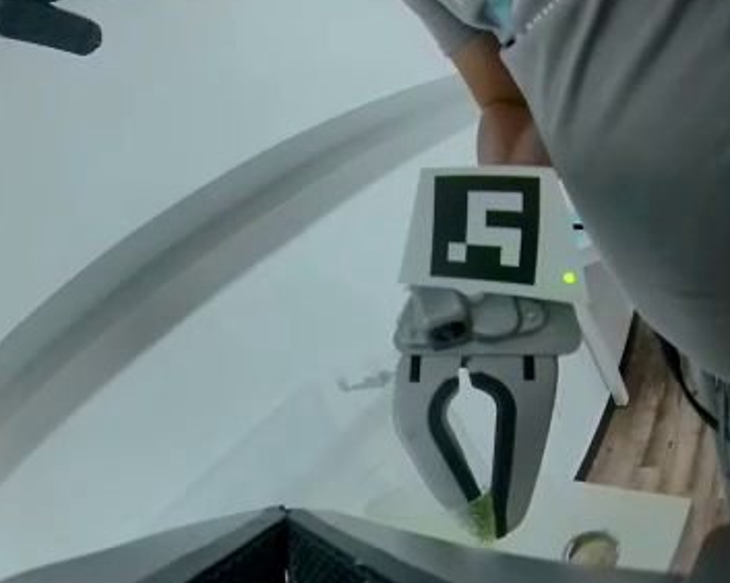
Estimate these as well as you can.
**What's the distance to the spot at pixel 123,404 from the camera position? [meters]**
Around 0.463 meters.

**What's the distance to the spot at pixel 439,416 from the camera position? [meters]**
Around 0.181 meters.

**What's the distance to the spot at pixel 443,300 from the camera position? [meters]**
Around 0.164 meters.

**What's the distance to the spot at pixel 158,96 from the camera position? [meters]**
Around 0.523 meters.

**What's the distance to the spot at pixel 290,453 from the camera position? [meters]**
Around 0.574 meters.

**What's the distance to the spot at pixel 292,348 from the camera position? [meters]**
Around 0.647 meters.

